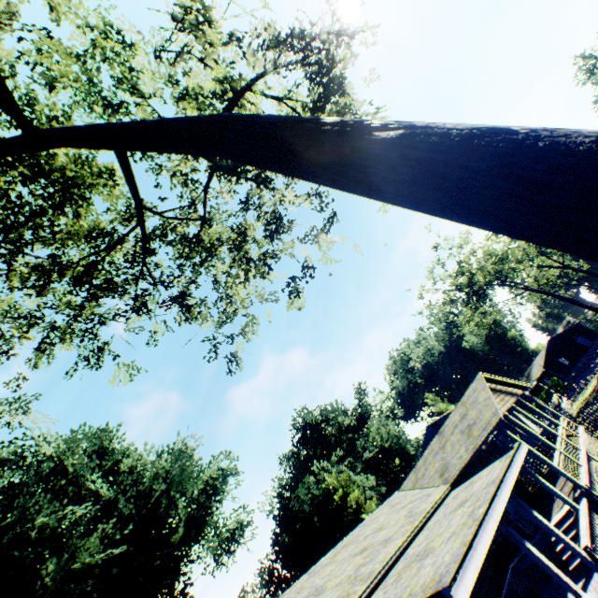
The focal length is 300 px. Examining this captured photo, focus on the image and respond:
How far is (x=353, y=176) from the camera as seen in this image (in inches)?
90.0

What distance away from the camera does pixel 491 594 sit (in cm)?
1163

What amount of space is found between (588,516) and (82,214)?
20335 millimetres

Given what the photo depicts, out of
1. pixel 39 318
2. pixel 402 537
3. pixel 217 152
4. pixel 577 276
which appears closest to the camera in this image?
pixel 217 152

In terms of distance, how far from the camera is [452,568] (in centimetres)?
608

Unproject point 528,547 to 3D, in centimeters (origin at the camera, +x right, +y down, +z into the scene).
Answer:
(637, 689, 830)

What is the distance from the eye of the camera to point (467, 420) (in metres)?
16.6

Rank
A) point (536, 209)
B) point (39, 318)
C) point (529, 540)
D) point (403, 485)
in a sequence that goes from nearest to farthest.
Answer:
point (536, 209)
point (39, 318)
point (529, 540)
point (403, 485)

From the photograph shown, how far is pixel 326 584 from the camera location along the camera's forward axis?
1100cm

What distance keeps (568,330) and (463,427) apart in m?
56.6

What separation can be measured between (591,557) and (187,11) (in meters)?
16.8

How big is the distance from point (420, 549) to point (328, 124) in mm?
11895

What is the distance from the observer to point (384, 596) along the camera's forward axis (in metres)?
7.74

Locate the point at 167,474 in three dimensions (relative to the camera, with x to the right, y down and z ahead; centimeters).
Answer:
(-1467, 1957, 3341)

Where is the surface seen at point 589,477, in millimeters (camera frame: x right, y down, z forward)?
(12660, 7808, 13047)

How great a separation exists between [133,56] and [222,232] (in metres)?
6.69

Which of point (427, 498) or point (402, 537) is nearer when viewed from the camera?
point (402, 537)

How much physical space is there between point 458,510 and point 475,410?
7742 millimetres

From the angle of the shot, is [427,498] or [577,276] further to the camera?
[577,276]

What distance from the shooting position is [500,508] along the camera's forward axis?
8.40m

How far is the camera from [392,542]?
11.1m

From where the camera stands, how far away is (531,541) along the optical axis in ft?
42.2
